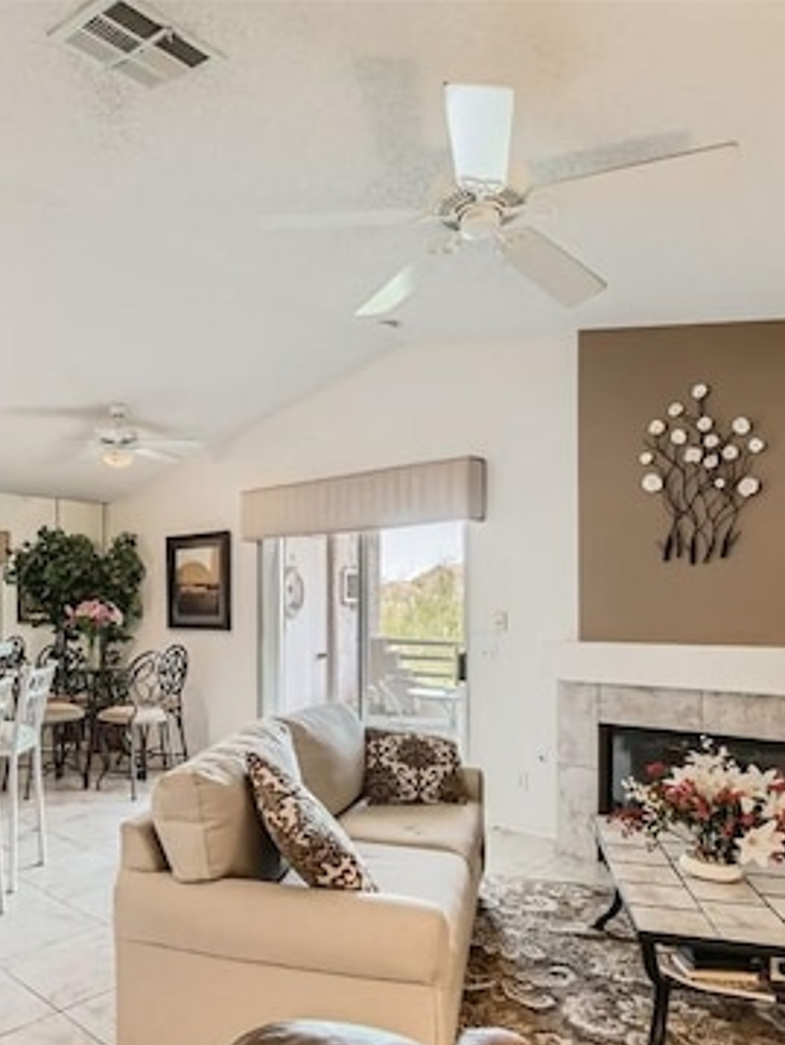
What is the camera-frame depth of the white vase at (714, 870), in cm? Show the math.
Opposite edges: (677, 861), (743, 876)
Actual size parallel to the image plane: about 22.0 cm
Apparent size = sqrt((743 - 677)^2 + (876 - 861)^2) = 68 px
Focal length: about 790 px
Distance = focal length * actual size / apparent size = 790 * 22.0 / 68 = 255.6 cm
